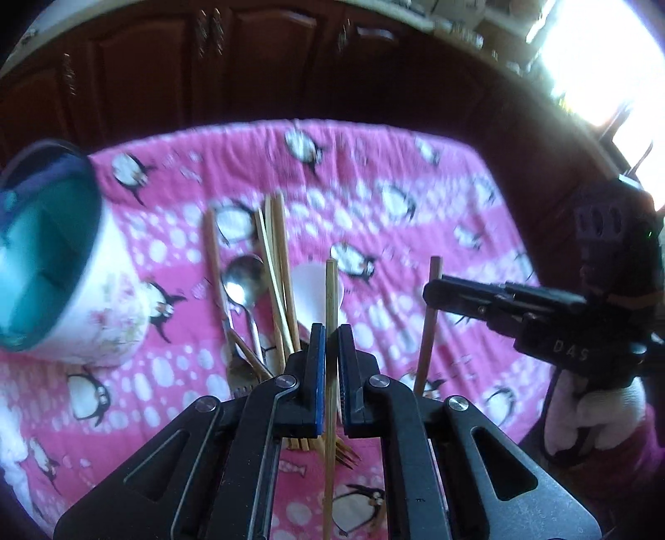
Does point column 346, row 183 lie beyond 20 centimeters of the camera?
A) No
B) Yes
B
how far away is point column 338, row 190 from the camera in this shot
A) 28.4 centimeters
B) 13.1 centimeters
A
In terms of distance to the camera, which is greater: point column 208, row 204 or point column 259, row 404?
A) point column 208, row 204
B) point column 259, row 404
A
Quick one: depth of point column 190, row 220?
A) 15.1 centimeters
B) 22.3 centimeters
B
I want the one farther from the camera, point column 522, row 263 or point column 199, row 210.
A) point column 522, row 263
B) point column 199, row 210
A
